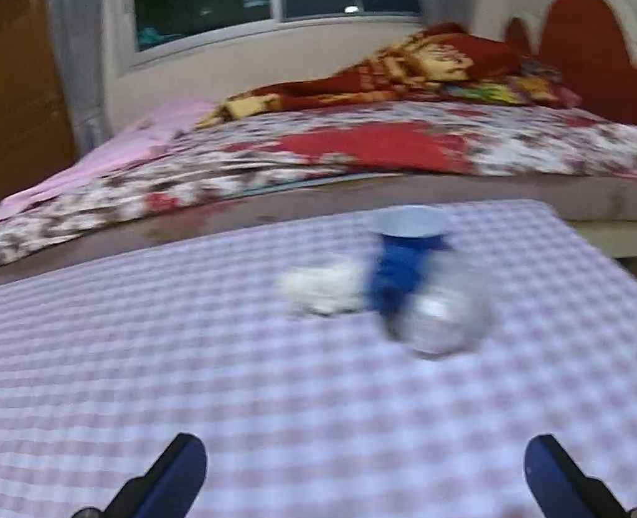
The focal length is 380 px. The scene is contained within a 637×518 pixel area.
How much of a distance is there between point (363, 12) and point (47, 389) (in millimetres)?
2131

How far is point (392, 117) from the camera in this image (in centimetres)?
85.7

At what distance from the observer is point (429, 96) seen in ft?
4.288

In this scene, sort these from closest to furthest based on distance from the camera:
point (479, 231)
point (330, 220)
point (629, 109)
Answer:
point (479, 231)
point (330, 220)
point (629, 109)

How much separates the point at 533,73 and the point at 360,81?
705mm

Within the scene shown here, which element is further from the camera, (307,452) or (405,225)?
(405,225)

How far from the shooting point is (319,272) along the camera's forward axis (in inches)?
13.48

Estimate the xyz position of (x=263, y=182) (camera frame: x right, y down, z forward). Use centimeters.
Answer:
(-8.8, -12.3, 60.2)

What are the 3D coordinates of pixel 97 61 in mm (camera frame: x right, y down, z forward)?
(-1195, -1114, 1604)

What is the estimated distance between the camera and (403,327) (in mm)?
301

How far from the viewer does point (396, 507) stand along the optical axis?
0.175 m

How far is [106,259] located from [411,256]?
48.0 centimetres

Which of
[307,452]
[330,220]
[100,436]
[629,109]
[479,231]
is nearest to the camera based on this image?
[307,452]

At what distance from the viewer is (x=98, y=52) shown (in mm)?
1598

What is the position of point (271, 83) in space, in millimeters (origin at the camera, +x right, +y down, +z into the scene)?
(-262, -926, 1841)

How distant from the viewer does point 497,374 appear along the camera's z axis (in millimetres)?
249

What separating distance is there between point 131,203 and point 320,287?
43.2 centimetres

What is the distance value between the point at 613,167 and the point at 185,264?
2.644 feet

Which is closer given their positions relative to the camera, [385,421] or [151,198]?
[385,421]

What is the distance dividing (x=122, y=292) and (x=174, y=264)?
8.0cm

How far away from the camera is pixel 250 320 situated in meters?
0.358

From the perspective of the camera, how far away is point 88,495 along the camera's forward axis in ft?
0.643

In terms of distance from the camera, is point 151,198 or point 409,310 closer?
point 409,310
